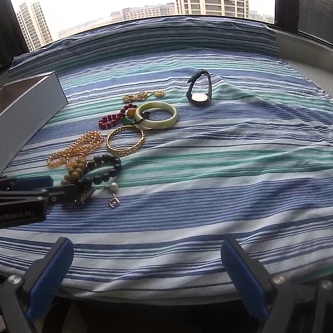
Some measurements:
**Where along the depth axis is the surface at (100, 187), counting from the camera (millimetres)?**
257mm

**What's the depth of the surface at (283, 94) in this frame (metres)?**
0.404m

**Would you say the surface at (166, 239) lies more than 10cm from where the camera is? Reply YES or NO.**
YES

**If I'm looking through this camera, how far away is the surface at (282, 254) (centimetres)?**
17.7cm

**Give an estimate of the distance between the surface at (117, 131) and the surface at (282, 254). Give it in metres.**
0.317m

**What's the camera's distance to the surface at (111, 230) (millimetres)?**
216mm

